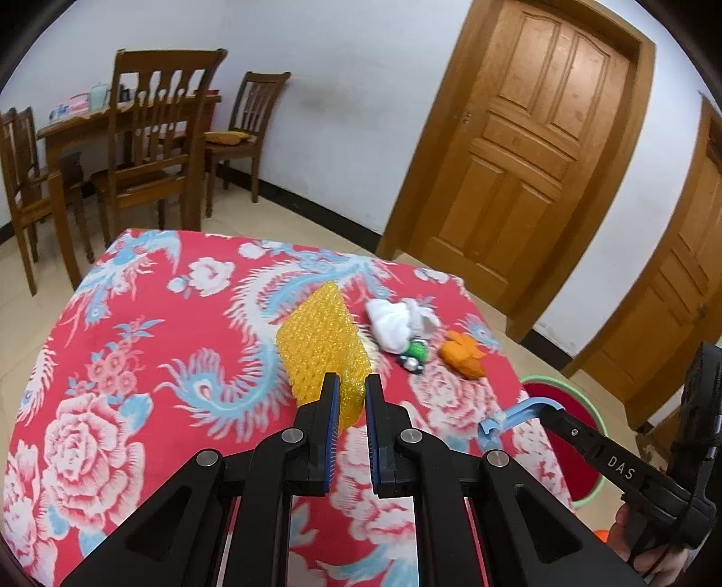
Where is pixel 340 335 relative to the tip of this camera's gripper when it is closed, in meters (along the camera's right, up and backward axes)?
(-0.007, 0.021, -0.012)

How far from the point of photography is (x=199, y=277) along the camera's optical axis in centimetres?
29.2

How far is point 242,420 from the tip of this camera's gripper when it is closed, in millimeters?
118

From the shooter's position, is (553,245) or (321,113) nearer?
(553,245)

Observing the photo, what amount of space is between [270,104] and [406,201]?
3.384 ft

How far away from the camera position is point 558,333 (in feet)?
4.027

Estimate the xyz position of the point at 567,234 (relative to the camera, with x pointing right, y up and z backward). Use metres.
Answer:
(1.107, 0.387, -1.101)

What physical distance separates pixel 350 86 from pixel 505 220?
1135 millimetres

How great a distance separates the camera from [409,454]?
70 millimetres

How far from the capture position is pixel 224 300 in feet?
0.914

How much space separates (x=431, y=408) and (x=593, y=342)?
1514mm

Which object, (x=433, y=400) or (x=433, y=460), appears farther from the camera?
(x=433, y=400)

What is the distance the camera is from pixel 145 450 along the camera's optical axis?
0.466 feet

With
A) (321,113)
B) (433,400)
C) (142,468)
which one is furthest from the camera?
(321,113)

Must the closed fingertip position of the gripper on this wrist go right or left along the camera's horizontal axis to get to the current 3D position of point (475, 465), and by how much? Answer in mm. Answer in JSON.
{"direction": "right", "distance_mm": 35}

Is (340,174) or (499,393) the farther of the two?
(340,174)

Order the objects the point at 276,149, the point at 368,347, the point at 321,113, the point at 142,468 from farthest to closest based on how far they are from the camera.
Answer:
the point at 276,149 > the point at 321,113 > the point at 368,347 > the point at 142,468

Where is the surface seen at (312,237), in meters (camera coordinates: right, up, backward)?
(-0.242, 0.417, -1.576)

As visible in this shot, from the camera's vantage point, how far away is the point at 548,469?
0.220 m

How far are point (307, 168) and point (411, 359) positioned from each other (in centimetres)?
160.7

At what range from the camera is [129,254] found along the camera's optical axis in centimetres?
27.7

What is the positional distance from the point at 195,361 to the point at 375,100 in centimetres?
150.1

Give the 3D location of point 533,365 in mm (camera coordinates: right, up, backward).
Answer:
(971, -304, -1271)

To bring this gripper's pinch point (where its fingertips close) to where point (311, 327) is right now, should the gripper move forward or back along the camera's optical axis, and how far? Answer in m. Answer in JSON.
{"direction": "forward", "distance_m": 0.023}

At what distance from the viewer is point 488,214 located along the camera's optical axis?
1357 mm

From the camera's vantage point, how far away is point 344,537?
0.146m

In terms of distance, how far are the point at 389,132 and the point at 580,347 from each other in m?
1.566
